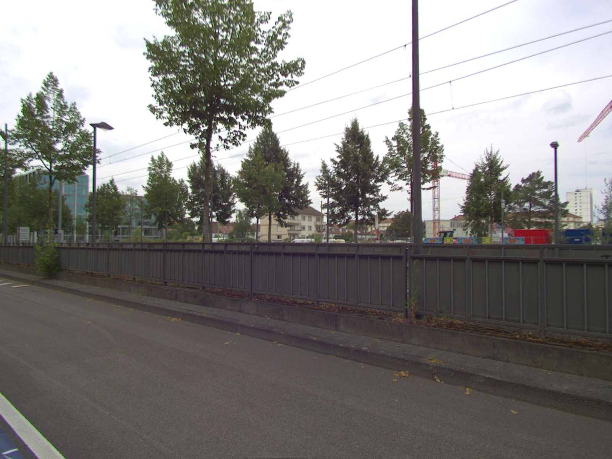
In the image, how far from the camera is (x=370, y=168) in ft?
103

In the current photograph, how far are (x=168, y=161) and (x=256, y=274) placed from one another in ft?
83.2

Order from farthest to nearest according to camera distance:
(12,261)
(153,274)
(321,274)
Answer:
(12,261)
(153,274)
(321,274)

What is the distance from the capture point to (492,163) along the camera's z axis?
26.3m

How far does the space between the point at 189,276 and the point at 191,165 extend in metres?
37.6

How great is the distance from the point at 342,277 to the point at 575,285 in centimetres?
265

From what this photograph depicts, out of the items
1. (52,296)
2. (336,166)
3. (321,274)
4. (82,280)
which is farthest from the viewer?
(336,166)

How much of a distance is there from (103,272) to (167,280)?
324 cm

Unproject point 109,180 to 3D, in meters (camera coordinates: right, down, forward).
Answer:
(-19.11, -4.66, 36.04)

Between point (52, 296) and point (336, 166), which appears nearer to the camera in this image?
point (52, 296)

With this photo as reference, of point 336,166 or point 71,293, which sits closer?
point 71,293

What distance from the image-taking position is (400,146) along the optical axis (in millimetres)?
16201

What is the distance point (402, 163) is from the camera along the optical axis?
18.2 m

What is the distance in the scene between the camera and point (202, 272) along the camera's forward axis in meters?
7.48

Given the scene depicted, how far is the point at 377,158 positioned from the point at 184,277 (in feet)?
86.1

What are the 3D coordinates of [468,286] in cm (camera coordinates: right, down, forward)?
(185, 63, 448)

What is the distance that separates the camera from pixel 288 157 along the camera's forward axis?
3896cm

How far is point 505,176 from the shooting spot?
1039 inches

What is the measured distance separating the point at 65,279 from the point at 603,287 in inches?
514

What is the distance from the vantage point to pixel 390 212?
3207 cm

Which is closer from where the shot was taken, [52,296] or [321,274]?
[321,274]

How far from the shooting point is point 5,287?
11097 mm

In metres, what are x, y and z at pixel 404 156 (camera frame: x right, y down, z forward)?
(4.20, -3.05, 16.64)
